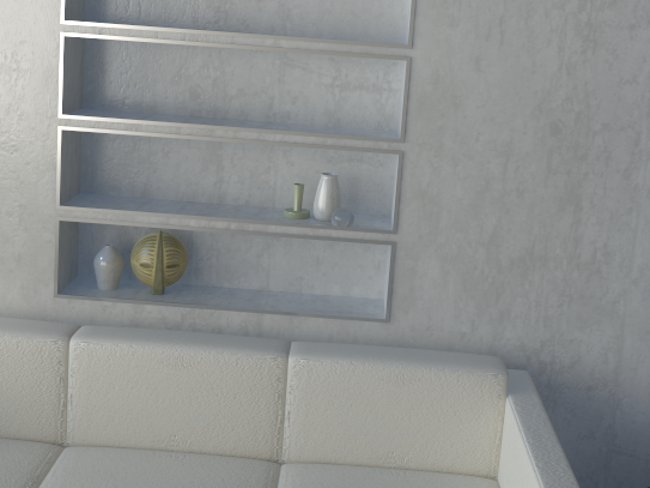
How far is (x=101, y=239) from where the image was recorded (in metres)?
3.15

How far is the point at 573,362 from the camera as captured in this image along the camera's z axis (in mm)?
2971

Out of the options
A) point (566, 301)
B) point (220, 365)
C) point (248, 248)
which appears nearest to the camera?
point (220, 365)

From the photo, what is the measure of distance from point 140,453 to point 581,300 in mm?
1248

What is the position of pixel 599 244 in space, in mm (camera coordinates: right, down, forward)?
(745, -1, 2889)

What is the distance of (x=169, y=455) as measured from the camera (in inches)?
109

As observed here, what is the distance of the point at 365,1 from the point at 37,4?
897mm

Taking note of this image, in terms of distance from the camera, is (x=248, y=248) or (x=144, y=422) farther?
(x=248, y=248)

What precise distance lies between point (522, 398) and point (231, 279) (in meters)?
0.94

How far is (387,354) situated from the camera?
9.16ft

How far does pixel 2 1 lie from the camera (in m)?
2.79

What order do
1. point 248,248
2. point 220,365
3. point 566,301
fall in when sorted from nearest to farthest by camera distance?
point 220,365 < point 566,301 < point 248,248

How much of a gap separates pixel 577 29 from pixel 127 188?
1354 mm

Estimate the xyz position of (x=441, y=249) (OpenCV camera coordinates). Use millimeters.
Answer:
(317, 15, 2907)

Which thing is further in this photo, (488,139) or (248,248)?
(248,248)

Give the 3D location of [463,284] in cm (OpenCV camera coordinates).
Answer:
(38, 11, 293)

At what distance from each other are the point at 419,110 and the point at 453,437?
86cm

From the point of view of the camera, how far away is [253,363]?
9.02ft

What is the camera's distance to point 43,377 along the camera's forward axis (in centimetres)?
278

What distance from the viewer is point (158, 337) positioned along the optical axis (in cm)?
280

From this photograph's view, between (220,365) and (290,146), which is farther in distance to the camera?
(290,146)

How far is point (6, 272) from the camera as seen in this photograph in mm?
2964

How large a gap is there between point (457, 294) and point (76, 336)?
103cm
